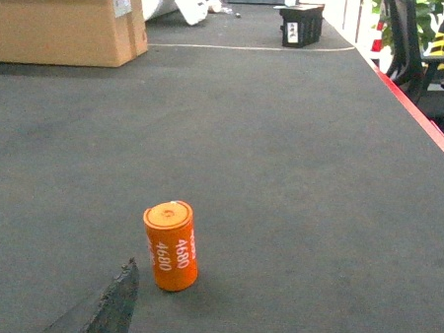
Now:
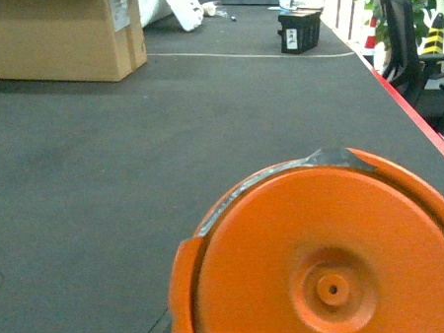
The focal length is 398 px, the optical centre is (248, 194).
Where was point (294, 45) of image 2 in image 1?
[295, 39]
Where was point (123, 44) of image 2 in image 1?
[124, 31]
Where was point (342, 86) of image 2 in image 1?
[340, 76]
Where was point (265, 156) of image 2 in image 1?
[256, 136]
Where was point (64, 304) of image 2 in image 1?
[41, 260]
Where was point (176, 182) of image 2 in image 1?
[164, 156]
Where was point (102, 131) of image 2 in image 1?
[96, 110]
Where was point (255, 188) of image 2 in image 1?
moved
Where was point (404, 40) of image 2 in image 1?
[406, 39]
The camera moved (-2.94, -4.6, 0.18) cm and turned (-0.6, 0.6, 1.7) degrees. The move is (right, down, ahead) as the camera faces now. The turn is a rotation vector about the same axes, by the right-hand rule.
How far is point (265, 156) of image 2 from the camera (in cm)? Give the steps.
Match in image 1: (256, 136)
Lens distortion: small
With the camera's turn undone = (256, 136) rotated by (0.6, -0.6, -1.7) degrees = (250, 132)
Parallax in y = 132 - 156 = -24 px
Pixels from centre = 132 - 194 = -62 px
Depth = (focal length * move down - pixels from centre * move ahead) / parallax = (398 * (-4.6) - (-62) * 0.18) / (-24) = (-1830.8 - (-11.16)) / (-24) = -1819.64 / (-24) = 75.8 cm
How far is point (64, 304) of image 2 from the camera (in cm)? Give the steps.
Match in image 1: (41, 260)
Lens distortion: small
With the camera's turn undone = (41, 260) rotated by (0.6, -0.6, -1.7) degrees = (38, 262)
Parallax in y = 262 - 304 = -42 px
Pixels from centre = 262 - 194 = 68 px
Depth = (focal length * move down - pixels from centre * move ahead) / parallax = (398 * (-4.6) - 68 * 0.18) / (-42) = (-1830.8 - 12.24) / (-42) = -1843.04 / (-42) = 43.9 cm
